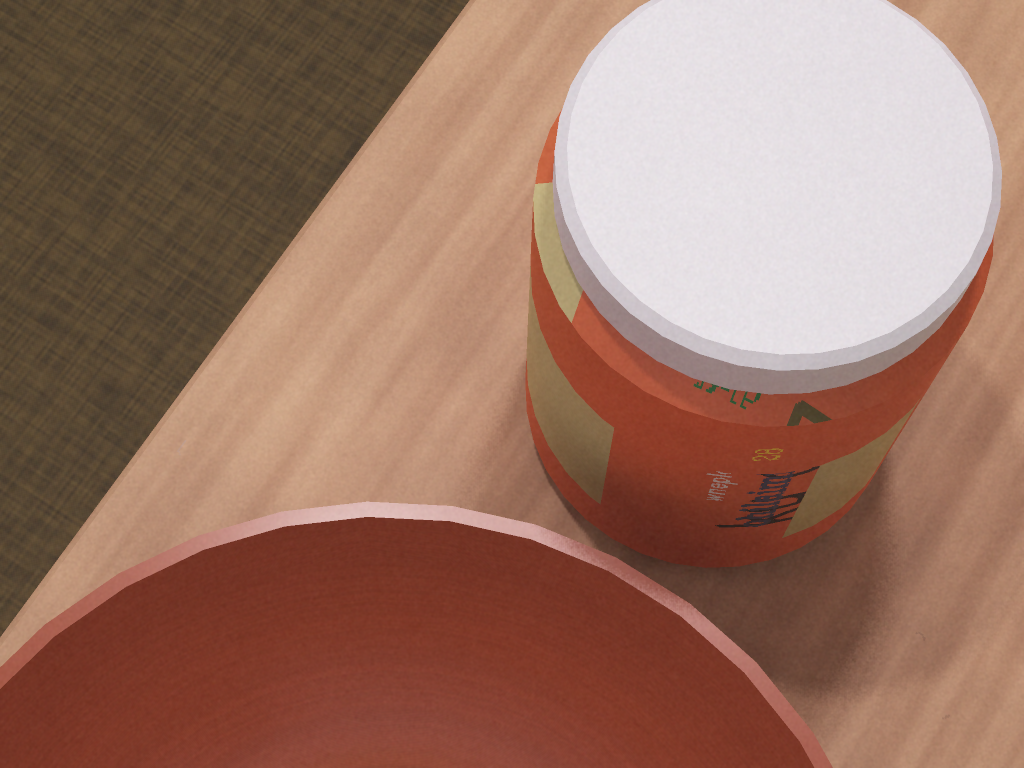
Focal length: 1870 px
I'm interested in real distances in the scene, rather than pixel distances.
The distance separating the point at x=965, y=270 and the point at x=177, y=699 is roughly 17.4 cm.
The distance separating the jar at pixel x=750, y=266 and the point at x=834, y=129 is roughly 2.9 cm.
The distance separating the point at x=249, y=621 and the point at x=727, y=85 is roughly 14.1 cm.
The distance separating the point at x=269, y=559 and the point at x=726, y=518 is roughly 8.9 cm.
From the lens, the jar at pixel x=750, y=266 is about 30.2 cm away.
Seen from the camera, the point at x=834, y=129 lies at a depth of 31.1 cm.
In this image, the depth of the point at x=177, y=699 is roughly 36.8 cm.
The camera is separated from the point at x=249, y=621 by 36.6 cm.
